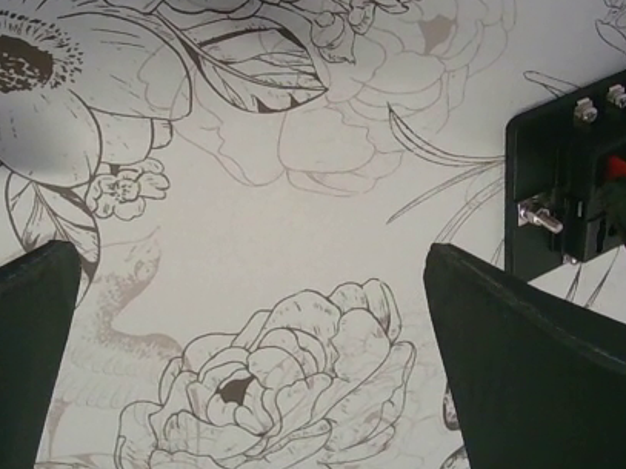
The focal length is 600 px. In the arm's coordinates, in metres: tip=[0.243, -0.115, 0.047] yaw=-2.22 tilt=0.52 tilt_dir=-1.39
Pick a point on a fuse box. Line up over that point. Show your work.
Fuse box: at (556, 172)
Spot straight below the gripper: (184, 175)
Error right in the picture ≈ 0.148 m
Error up in the picture ≈ -0.025 m
Picture right, in the arm's axes = (cos(yaw), sin(yaw)) = (cos(-2.22), sin(-2.22)) = (-0.605, -0.797)
Picture up, in the arm's axes = (-sin(yaw), cos(yaw)) = (0.797, -0.605)
Move = error right · picture right + error up · picture up = 0.148 · (-0.605, -0.797) + (-0.025) · (0.797, -0.605) = (-0.109, -0.103) m
Goal = tip + move = (0.243, -0.115) + (-0.109, -0.103) = (0.134, -0.218) m
Length of the move = √((-0.109)² + (-0.103)²) = 0.150 m
Lined up before the move (within 0.02 m)? 0.150 ≥ 0.02, so no
